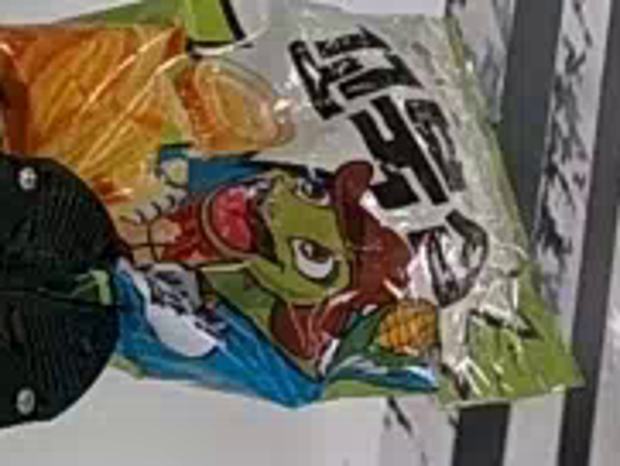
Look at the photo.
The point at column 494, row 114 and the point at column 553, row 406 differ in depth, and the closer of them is the point at column 494, row 114.
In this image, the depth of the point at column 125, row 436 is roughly 0.37 m.
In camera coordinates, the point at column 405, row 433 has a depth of 1.85 m.
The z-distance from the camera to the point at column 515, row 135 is 2.29 m.
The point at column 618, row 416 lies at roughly 3.02 m from the camera.
